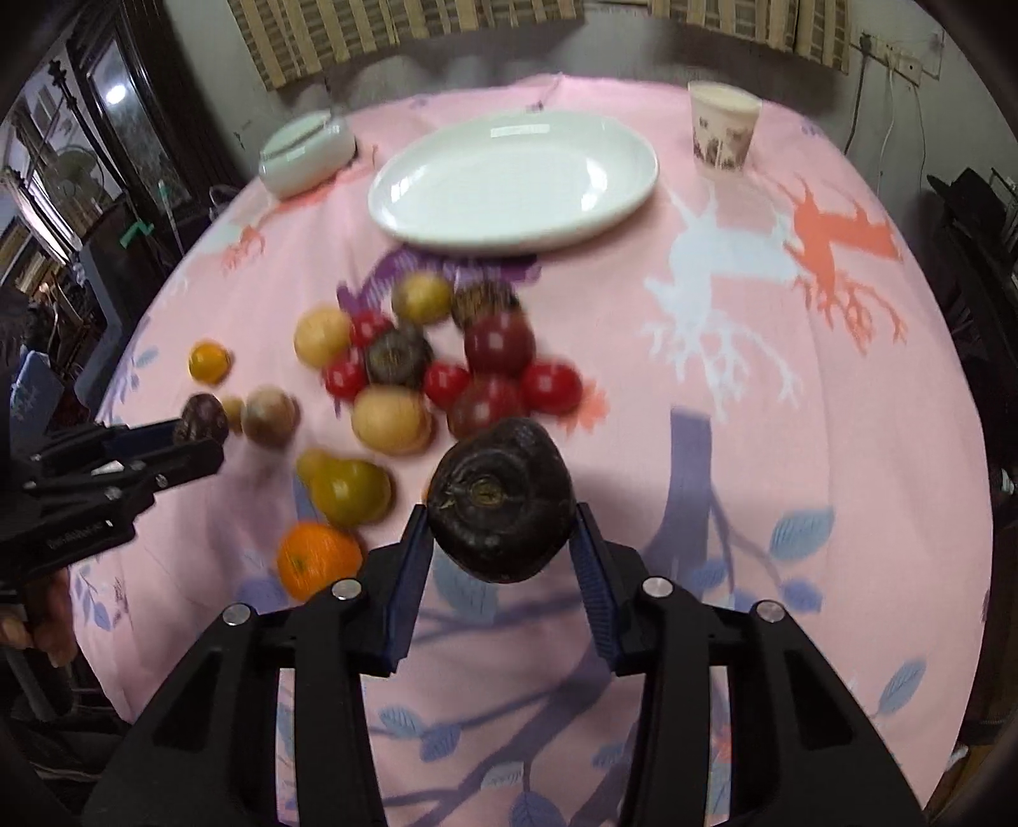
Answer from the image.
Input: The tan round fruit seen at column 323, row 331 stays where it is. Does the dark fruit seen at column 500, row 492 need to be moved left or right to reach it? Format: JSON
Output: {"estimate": "left"}
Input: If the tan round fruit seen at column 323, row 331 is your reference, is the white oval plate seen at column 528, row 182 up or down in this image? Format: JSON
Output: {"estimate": "up"}
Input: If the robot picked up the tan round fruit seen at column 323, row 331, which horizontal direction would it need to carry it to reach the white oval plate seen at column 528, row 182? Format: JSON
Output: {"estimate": "right"}
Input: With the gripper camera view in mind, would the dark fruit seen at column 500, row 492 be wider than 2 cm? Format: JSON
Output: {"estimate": true}
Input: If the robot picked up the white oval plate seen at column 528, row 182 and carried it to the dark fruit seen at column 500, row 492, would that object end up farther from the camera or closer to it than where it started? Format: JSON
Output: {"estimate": "closer"}
